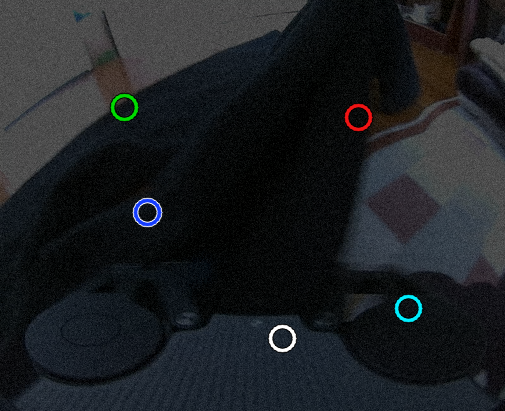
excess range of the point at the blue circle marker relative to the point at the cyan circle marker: 10 centimeters
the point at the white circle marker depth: 6 centimeters
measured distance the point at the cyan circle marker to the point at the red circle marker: 9 centimeters
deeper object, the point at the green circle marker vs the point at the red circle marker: The point at the green circle marker
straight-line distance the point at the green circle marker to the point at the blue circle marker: 35 centimeters
